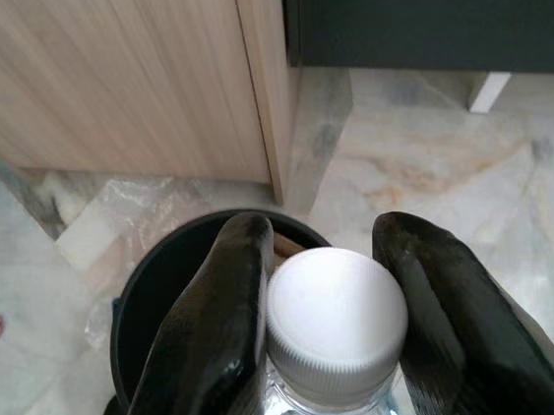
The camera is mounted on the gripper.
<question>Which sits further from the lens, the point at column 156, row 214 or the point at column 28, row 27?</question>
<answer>point at column 156, row 214</answer>
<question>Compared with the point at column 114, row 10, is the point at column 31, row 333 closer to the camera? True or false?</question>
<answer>False</answer>
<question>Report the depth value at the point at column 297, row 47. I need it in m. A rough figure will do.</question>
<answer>0.61</answer>
